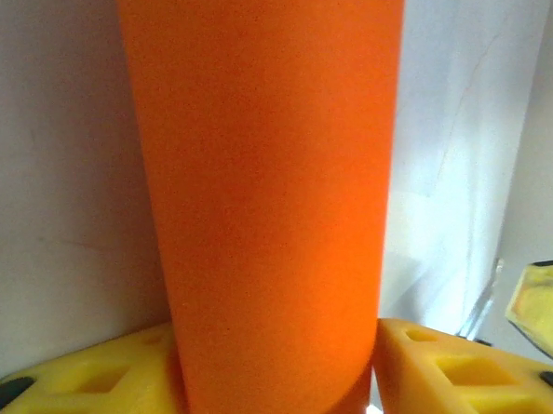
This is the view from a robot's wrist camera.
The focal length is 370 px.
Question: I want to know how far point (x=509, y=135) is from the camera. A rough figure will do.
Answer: Roughly 16 inches

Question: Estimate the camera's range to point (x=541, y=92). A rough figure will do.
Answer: Roughly 19 inches

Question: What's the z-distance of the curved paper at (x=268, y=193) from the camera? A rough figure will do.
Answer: Roughly 2 inches

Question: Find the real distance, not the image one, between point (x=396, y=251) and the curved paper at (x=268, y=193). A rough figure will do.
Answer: Roughly 7 inches

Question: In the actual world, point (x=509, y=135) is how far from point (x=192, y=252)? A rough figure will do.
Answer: Roughly 18 inches

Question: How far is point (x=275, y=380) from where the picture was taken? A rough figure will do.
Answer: Roughly 3 inches

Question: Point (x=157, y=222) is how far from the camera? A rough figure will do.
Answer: Roughly 3 inches

